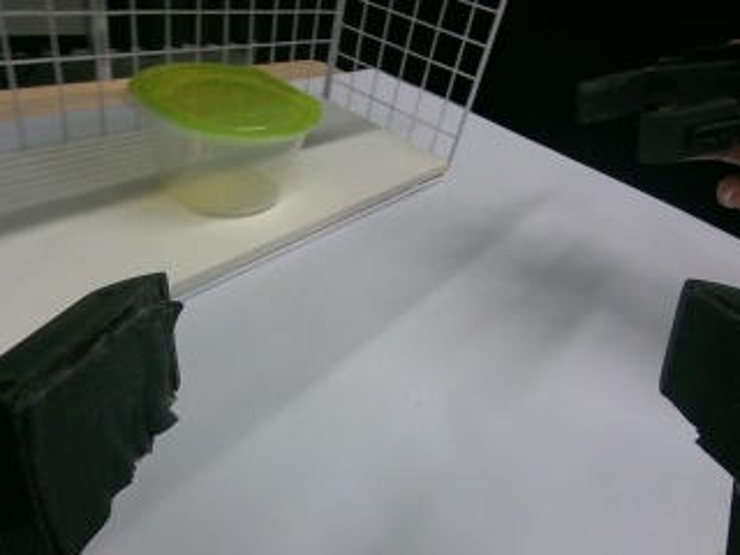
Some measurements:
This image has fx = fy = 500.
| the surface at <475, 500> depth from viewpoint | 0.210 metres |
| the surface at <206, 139> depth | 0.253 metres |
| the surface at <213, 408> distance to camera | 0.215 metres |
| the surface at <718, 267> observed depth | 0.445 metres |
